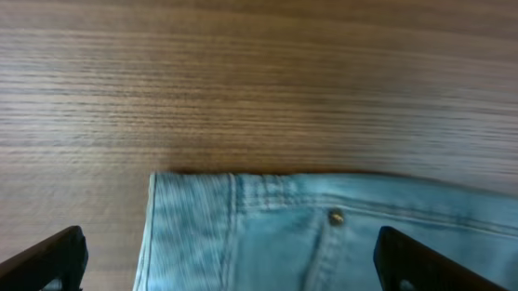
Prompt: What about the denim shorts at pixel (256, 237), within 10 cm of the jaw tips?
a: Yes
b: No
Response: a: Yes

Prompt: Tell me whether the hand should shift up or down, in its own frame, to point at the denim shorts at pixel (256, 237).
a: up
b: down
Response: b: down

